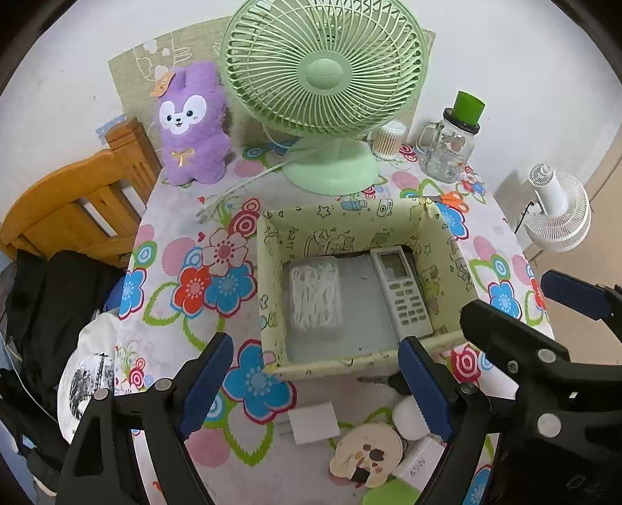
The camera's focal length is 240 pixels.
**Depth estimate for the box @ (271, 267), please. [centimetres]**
Approx. 21.5 centimetres.

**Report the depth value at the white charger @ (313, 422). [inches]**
Approx. 7.6 inches.

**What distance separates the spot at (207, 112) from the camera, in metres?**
Approx. 0.313 metres.

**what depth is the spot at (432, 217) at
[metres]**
Approx. 0.246 metres.

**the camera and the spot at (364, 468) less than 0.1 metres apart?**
No.

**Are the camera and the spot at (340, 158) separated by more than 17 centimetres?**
Yes.

